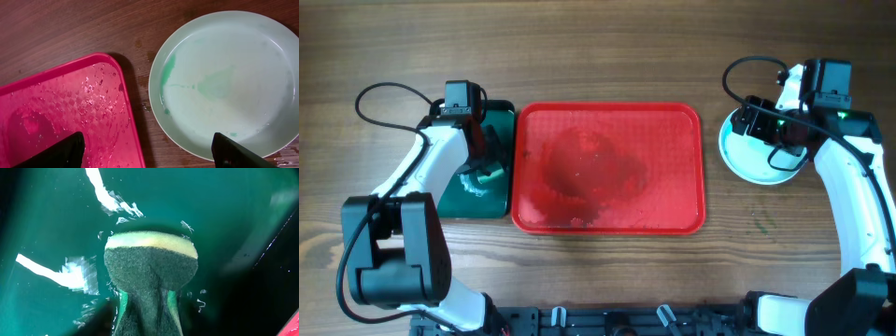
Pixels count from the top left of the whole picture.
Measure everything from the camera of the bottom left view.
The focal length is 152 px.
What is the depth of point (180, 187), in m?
0.103
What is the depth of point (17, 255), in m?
0.112
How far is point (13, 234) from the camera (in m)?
0.109
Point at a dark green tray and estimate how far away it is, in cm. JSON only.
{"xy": [47, 224], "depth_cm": 10.8}
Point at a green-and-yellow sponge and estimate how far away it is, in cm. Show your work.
Position in the image: (149, 266)
Endpoints: (112, 283), (188, 283)
Size in the image = 188 - 112 = 76 px
True size ≈ 4.4 cm
Distance from the camera = focal length × true size / size in the image = 152 × 4.4 / 76 = 8.8 cm
